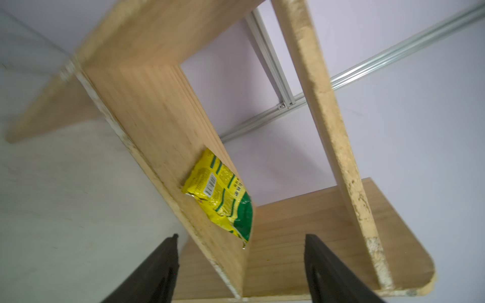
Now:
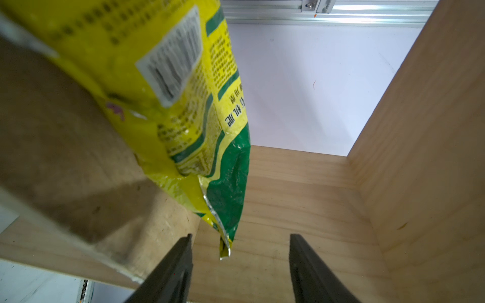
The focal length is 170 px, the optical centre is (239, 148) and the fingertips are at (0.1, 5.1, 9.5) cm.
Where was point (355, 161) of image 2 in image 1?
[338, 186]
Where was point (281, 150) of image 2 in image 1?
[293, 198]
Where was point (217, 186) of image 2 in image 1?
[238, 221]
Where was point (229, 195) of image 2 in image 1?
[244, 223]
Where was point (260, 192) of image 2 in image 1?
[280, 229]
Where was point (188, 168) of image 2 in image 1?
[221, 213]
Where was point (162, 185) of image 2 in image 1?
[216, 223]
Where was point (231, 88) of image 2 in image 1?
[232, 182]
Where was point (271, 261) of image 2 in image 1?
[289, 265]
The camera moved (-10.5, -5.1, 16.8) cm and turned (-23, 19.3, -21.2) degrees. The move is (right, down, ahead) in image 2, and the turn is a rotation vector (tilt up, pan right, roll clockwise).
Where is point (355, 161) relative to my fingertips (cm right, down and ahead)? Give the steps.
Same point in image 1: (338, 186)
Lens distortion: small
Without the rotation = (338, 186) rotated by (23, -19.3, 21.2) degrees = (265, 136)
Parallax in x = 265 - 355 = -90 px
Pixels from centre = 265 - 239 = 26 px
Depth = (focal length × move right - pixels from centre × move ahead) / parallax = (170 × (-10.5) - 26 × 16.8) / (-90) = (-1785 - 436.8) / (-90) = -2221.8 / (-90) = 24.7 cm
Right of the camera = (x - centre x) × depth / focal length = (355 - 239) × 24.7 / 170 = 16.9 cm
Down from the camera = (y - centre y) × depth / focal length = (161 - 148) × 24.7 / 170 = 1.9 cm
Offset = (right, down, depth) - fingertips = (16.9, 1.9, 24.7) - (0.1, 5.1, 9.5) = (16.8, -3.2, 15.2) cm
Between the fingers? no
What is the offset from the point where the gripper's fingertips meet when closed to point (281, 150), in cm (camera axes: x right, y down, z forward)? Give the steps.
Same point in image 1: (293, 198)
Lens distortion: small
Without the rotation = (293, 198) rotated by (23, -19.3, 21.2) degrees = (226, 133)
Parallax in x = 226 - 281 = -55 px
Pixels from centre = 226 - 239 = -13 px
Depth = (focal length × move right - pixels from centre × move ahead) / parallax = (170 × (-10.5) - (-13) × 16.8) / (-55) = (-1785 - (-218.4)) / (-55) = -1566.6 / (-55) = 28.5 cm
Right of the camera = (x - centre x) × depth / focal length = (281 - 239) × 28.5 / 170 = 7.0 cm
Down from the camera = (y - centre y) × depth / focal length = (150 - 148) × 28.5 / 170 = 0.3 cm
Offset = (right, down, depth) - fingertips = (7.0, 0.3, 28.5) - (0.1, 5.1, 9.5) = (6.9, -4.8, 19.0) cm
Between the fingers? no
